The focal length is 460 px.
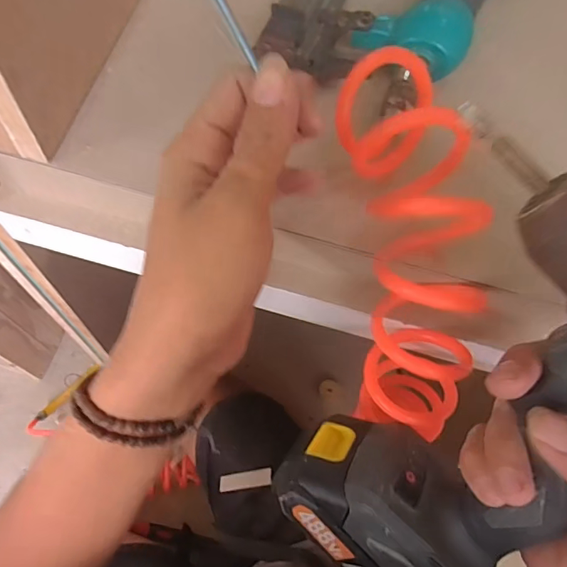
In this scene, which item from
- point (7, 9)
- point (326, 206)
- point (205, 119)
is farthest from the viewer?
point (326, 206)

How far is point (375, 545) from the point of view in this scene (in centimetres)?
23.0

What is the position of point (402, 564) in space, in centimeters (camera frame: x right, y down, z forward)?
(6.0, 14.5, 22.7)

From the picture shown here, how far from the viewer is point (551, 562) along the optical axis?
0.701ft

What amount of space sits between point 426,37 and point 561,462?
26.1 centimetres

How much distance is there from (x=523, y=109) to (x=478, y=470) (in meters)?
0.389

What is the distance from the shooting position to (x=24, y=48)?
23.0 cm

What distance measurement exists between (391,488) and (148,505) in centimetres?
66.4

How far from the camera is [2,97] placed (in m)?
0.229

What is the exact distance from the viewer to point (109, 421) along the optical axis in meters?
0.182

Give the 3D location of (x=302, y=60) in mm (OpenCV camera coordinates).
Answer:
(10, -144, 313)

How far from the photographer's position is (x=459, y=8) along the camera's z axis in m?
0.311

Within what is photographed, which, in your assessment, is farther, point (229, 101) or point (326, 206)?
point (326, 206)

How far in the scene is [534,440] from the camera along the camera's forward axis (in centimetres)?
18.2

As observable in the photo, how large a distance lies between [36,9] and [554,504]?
1.104ft

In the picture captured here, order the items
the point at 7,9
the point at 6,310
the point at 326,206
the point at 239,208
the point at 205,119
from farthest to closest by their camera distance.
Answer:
1. the point at 6,310
2. the point at 326,206
3. the point at 7,9
4. the point at 205,119
5. the point at 239,208

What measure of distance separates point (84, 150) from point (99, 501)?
204 mm

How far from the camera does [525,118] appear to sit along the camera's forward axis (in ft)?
1.541

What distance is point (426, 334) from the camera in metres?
0.285

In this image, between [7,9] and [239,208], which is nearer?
[239,208]

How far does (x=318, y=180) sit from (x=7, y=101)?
0.171 meters

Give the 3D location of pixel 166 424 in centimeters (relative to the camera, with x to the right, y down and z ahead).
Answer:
(-5.2, 6.2, 19.3)

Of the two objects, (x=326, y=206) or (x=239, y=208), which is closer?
(x=239, y=208)
